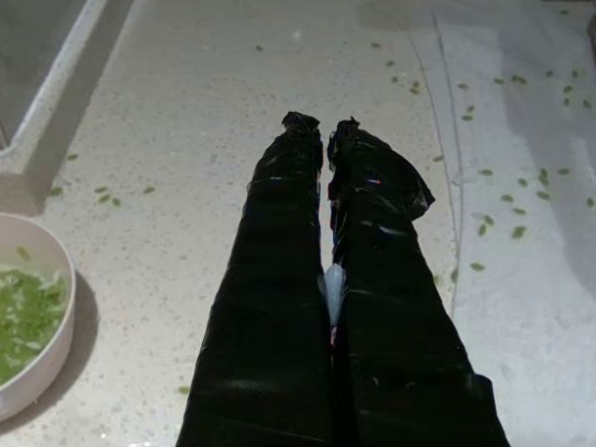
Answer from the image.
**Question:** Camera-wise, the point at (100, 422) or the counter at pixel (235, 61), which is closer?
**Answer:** point at (100, 422)

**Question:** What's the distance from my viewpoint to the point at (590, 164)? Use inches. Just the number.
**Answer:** 18.0

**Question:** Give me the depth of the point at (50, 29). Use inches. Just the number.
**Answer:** 17.3

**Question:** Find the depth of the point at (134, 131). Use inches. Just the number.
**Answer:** 18.4

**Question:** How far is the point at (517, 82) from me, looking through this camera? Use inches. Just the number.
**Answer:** 20.4

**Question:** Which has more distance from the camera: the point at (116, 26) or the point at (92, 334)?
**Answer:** point at (116, 26)

